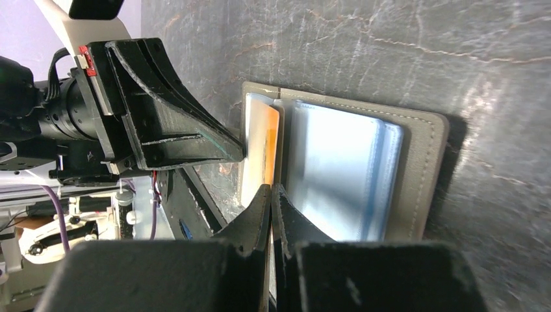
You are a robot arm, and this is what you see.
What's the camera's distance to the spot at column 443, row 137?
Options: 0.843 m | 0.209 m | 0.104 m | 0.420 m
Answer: 0.104 m
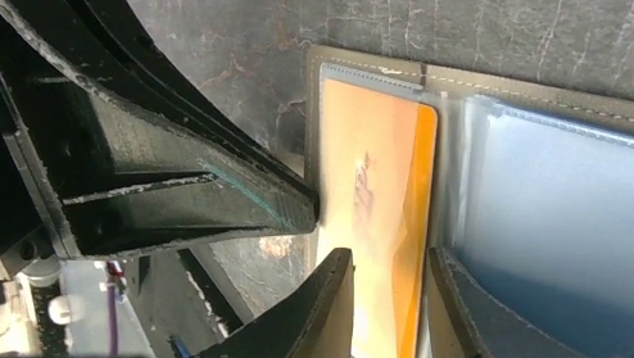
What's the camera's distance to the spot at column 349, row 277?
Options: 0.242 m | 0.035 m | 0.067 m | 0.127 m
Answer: 0.127 m
